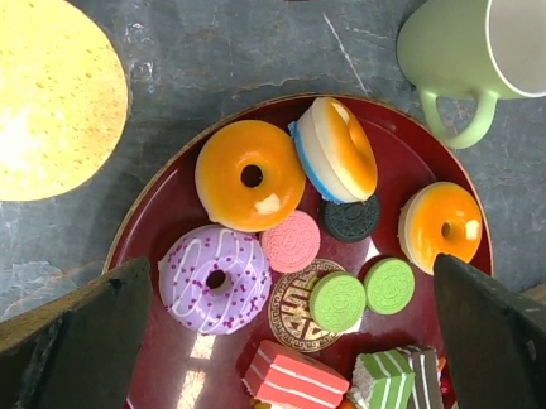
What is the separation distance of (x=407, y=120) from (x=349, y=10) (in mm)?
88

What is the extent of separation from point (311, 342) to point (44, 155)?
0.220 meters

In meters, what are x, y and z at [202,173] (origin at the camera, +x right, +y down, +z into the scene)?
(-0.041, -0.018, 0.294)

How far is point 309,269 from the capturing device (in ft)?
1.164

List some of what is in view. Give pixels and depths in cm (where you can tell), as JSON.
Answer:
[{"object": "orange iced donut", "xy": [249, 174], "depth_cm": 31.1}, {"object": "red plate", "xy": [157, 226], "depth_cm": 31.3}, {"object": "pale-green mug", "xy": [492, 38]}, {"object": "pink macaron", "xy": [292, 243], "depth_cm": 34.1}, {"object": "purple iced donut", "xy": [215, 280], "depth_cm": 32.0}]

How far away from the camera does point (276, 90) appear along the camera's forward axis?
33.3cm

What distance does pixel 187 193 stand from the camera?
316mm

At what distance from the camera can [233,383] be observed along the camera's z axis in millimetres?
346

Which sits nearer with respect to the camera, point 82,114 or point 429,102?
point 82,114

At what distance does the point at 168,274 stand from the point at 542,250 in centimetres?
35.0

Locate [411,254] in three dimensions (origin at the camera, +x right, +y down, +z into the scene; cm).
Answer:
(10.2, 3.7, 35.9)

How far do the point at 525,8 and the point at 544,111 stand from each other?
14.3 centimetres

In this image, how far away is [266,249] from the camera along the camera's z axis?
33.4cm

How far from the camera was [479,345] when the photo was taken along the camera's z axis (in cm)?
10.8

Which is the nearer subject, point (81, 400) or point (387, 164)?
point (81, 400)

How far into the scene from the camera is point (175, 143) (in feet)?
1.030

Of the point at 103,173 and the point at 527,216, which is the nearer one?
the point at 103,173

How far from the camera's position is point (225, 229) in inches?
11.86
